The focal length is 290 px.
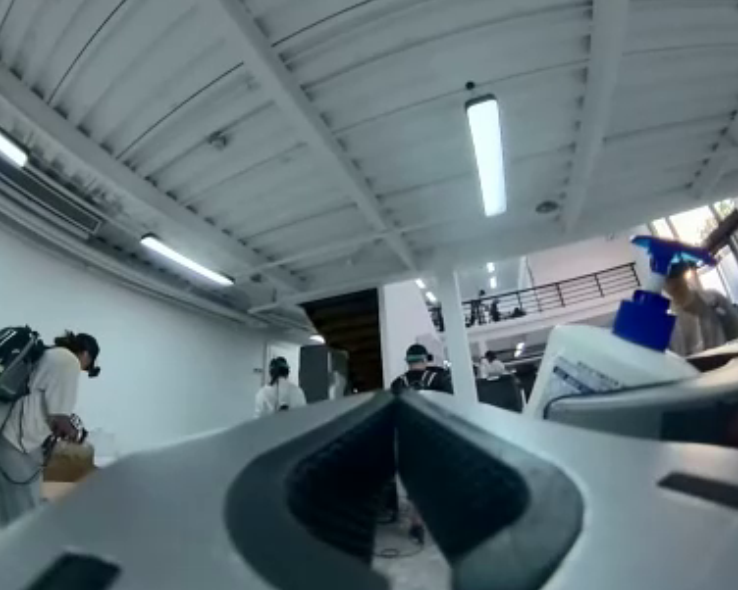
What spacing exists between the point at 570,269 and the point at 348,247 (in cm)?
603.8

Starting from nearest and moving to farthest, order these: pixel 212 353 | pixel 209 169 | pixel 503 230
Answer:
pixel 209 169 → pixel 503 230 → pixel 212 353

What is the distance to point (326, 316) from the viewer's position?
470.5 centimetres

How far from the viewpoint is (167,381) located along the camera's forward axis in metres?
3.623

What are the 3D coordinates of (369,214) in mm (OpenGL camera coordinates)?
(2, 687, -2459)

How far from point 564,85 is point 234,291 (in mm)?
4582

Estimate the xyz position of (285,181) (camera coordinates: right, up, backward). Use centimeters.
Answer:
(-71.1, 93.1, -231.1)

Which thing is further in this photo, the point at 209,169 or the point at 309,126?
the point at 209,169

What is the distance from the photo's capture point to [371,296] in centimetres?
427.0

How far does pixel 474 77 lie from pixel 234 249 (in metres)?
2.827

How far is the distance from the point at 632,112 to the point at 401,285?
3670 millimetres

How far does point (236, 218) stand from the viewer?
275.7 centimetres

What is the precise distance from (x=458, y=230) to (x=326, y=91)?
6.904 feet

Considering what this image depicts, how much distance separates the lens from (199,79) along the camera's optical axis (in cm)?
138.8

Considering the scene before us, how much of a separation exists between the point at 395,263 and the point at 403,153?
172.0cm

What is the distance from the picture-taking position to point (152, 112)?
61.12 inches

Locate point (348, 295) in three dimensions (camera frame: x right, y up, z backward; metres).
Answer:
(-0.307, -0.003, -4.405)

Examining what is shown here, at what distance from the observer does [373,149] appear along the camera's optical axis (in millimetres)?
2010

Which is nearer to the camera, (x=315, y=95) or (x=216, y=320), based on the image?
(x=315, y=95)

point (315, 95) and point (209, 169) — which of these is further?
point (209, 169)

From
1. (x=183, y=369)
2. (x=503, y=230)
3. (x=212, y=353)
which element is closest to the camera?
(x=503, y=230)

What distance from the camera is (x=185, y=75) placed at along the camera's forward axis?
4.411ft

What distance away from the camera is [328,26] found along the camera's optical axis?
1.150 meters
